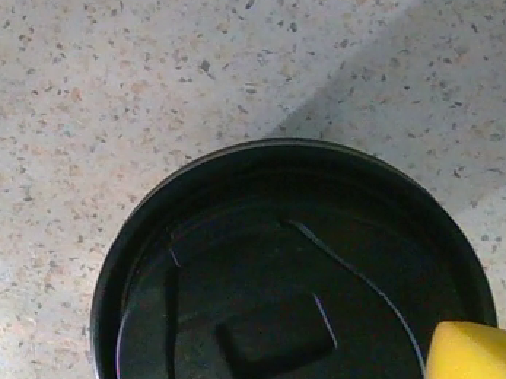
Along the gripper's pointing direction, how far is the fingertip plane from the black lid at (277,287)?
0.8 inches.
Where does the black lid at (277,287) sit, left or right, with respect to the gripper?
Right.
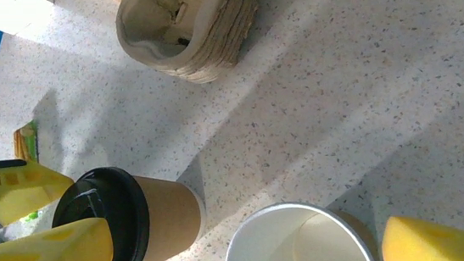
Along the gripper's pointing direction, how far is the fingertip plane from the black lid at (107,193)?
4.4 inches.
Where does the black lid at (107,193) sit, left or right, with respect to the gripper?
Left.
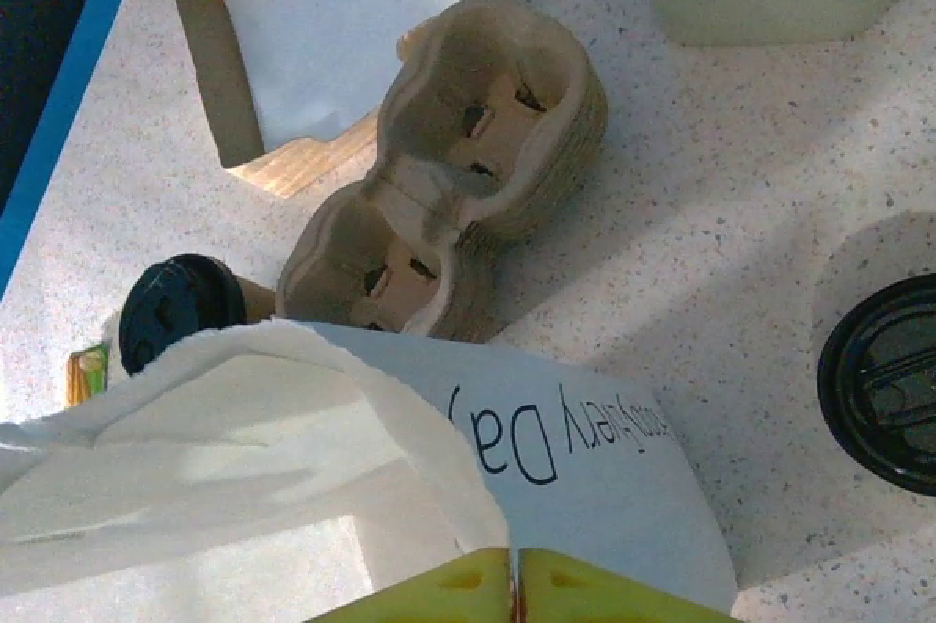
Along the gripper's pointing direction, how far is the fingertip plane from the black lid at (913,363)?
6.4 inches.
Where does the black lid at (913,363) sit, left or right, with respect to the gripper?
Right.
